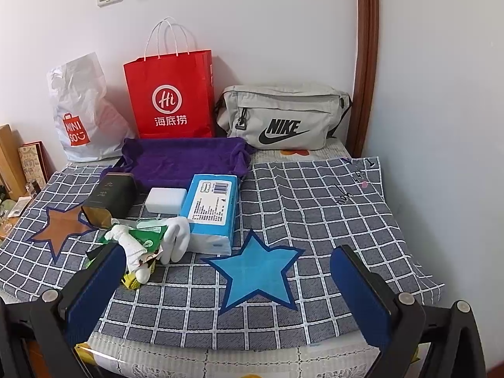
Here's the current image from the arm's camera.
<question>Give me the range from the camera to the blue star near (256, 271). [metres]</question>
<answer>Around 0.360 m.</answer>
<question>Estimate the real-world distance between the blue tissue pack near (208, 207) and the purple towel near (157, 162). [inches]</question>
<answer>They're about 11.8 in apart.</answer>
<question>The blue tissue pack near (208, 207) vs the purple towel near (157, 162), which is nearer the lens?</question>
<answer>The blue tissue pack is closest.</answer>
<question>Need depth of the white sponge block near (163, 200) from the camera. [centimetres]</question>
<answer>47.5 cm from the camera.</answer>
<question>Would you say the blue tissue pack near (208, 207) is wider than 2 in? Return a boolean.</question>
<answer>true</answer>
